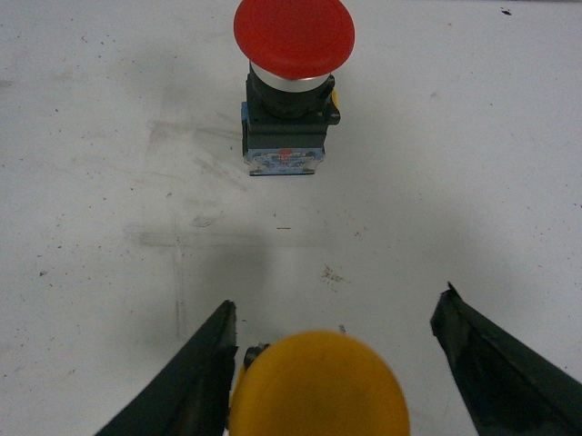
Prompt: Which one's nearer, the red-capped switch @ x=293, y=32 or the yellow button @ x=318, y=386?
Response: The yellow button

Prompt: what is distance of the spot at pixel x=414, y=280 to the camera
Response: 163 mm

Prompt: How far is it from the yellow button @ x=318, y=386 over to the red-capped switch @ x=293, y=32?
Response: 100 mm

